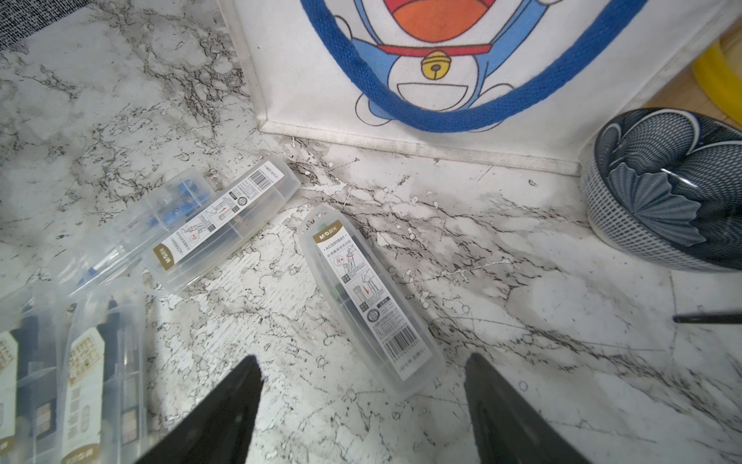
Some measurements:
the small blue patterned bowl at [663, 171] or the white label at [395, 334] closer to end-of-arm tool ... the white label
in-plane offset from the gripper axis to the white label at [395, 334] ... right by 0.8 inches, down by 1.8 inches
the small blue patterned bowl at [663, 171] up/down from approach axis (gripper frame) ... up by 1.3 inches
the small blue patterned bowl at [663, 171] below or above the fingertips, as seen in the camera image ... above
